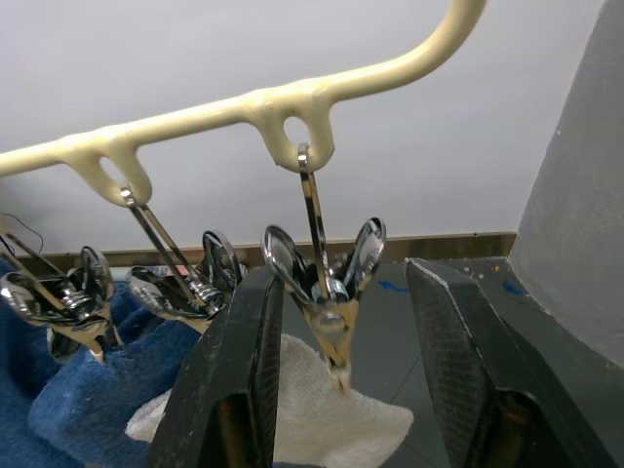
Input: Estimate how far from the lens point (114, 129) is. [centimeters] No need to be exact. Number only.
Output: 11
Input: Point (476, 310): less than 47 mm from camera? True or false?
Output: false
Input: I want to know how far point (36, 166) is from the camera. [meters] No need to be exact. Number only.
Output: 0.12
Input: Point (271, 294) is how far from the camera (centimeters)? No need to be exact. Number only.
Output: 8
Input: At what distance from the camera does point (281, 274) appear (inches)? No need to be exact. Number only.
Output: 4
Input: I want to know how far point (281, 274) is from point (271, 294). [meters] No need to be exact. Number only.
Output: 0.01
